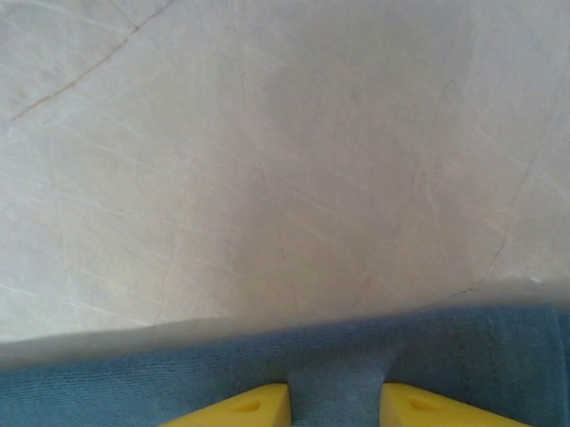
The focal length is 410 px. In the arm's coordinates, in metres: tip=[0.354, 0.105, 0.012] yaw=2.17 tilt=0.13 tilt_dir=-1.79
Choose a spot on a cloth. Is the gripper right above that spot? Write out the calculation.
Cloth: at (535, 366)
Where the gripper would land: (334, 404)
Gap right in the image: about 0.040 m
Gap up in the image: about 0.015 m
Image right, in the arm's axes = (cos(yaw), sin(yaw)) = (cos(2.17), sin(2.17)) = (-0.564, 0.826)
Image up, in the arm's axes = (-sin(yaw), cos(yaw)) = (-0.826, -0.564)
Move = gap right * image right + gap up * image up = 0.040 * (-0.564, 0.826) + 0.015 * (-0.826, -0.564) = (-0.035, 0.025) m
Target = tip + move = (0.354, 0.105) + (-0.035, 0.025) = (0.319, 0.130) m
Distance to move = sqrt((-0.035)^2 + 0.025^2) = 0.043 m
Lined up (within 0.02 m)? 0.043 >= 0.02, so no
